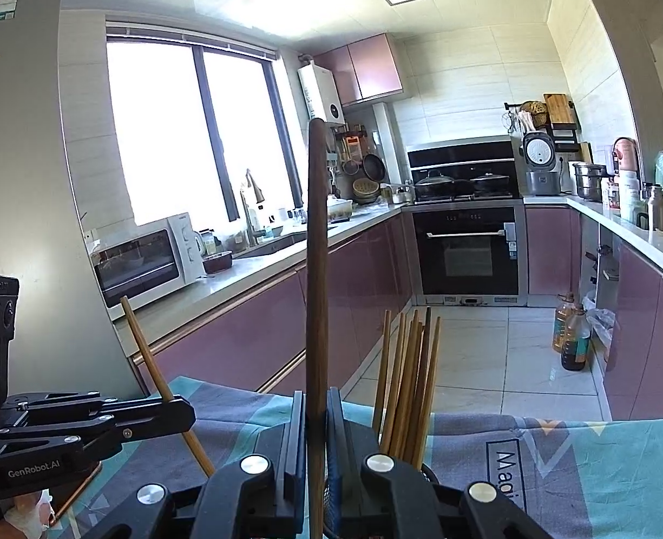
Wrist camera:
What's the camera's distance to the spot at pixel (240, 228)?
a: 1.7 m
b: 0.7 m
c: 2.7 m
d: 1.1 m
a
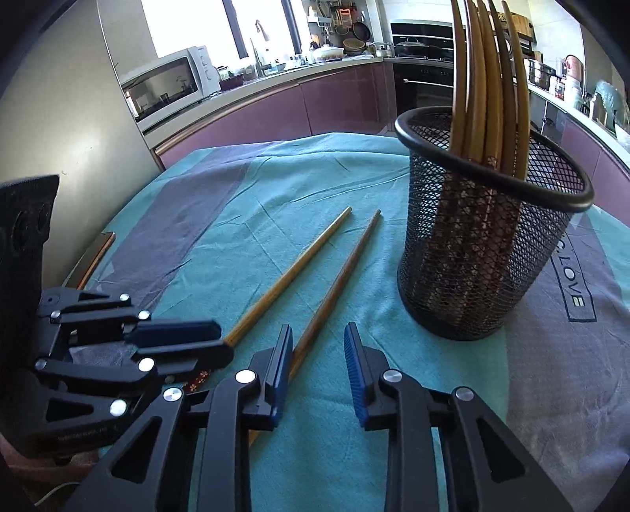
What's the camera's distance to the spot at pixel (351, 359)?
a: 0.1 m
b: 0.4 m
c: 0.2 m
a
